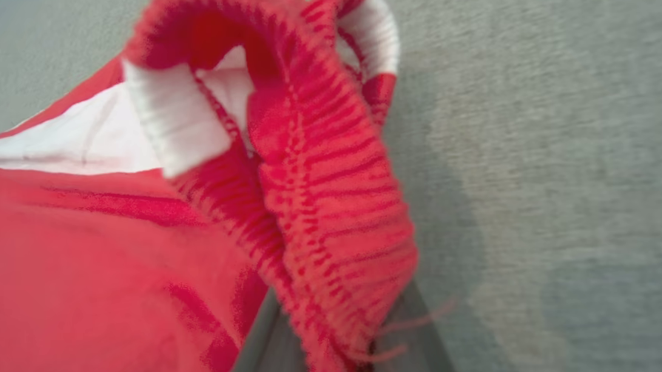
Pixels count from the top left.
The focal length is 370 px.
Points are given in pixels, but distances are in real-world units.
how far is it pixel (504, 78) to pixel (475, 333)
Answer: 6.6 centimeters.
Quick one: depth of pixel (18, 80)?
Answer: 26.2 centimeters.
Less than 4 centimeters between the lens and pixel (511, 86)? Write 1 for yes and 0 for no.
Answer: 0
